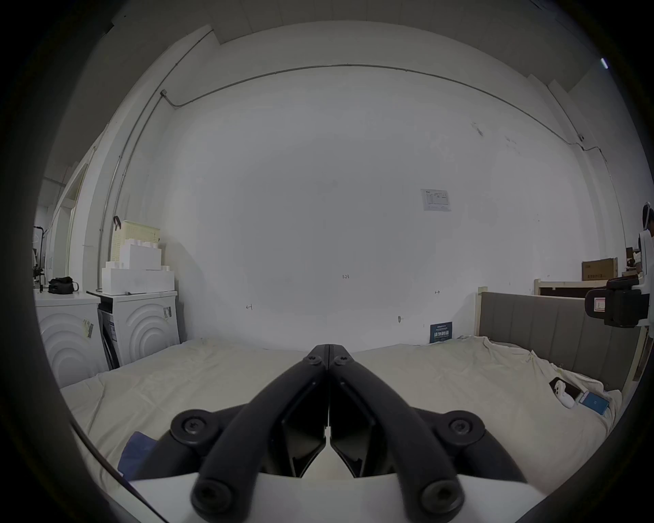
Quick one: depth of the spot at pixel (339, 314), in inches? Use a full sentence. The spot at pixel (339, 314) lies at roughly 45.6 inches from the camera.
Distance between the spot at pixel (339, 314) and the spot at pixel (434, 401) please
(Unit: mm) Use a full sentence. The estimated distance from the spot at pixel (434, 401) to the spot at pixel (339, 314) is 754 millimetres.
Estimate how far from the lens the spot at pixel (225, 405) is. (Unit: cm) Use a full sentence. The distance from the camera to the spot at pixel (225, 405) is 47.9 centimetres.
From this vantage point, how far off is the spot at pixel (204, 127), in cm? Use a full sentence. Along the camera's viewing axis, the spot at pixel (204, 127) is 136.9 centimetres out.
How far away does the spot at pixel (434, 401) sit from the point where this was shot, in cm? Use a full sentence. From the viewpoint of this photo, the spot at pixel (434, 401) is 48.2 centimetres away.
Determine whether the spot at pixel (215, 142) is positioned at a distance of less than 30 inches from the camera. no
